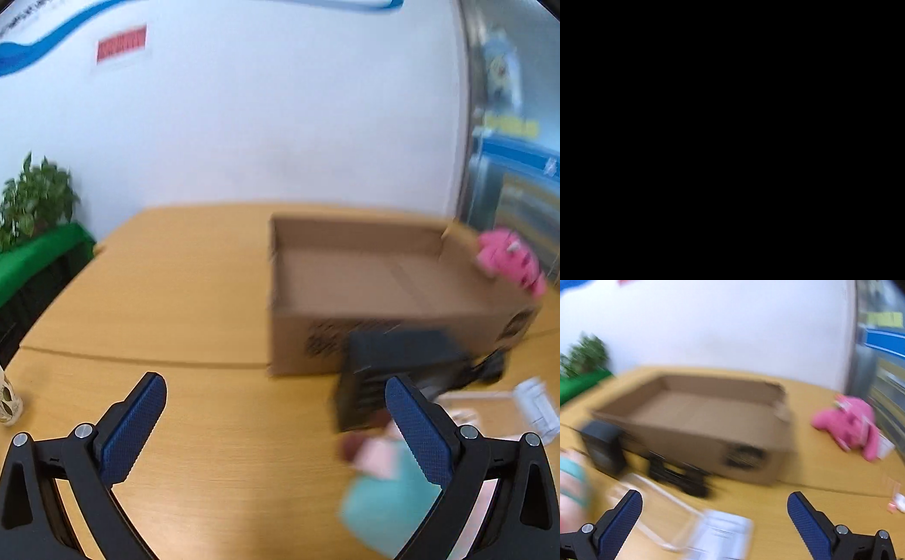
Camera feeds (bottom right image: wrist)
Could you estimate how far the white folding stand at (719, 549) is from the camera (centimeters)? about 18.0 cm
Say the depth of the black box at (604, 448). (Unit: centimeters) about 23.0 cm
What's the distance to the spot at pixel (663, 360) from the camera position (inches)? about 45.6 in
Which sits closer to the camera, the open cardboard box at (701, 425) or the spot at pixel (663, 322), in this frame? the open cardboard box at (701, 425)
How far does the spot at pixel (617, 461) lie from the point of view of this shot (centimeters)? about 25.6 cm
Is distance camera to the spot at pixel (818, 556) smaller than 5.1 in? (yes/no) yes
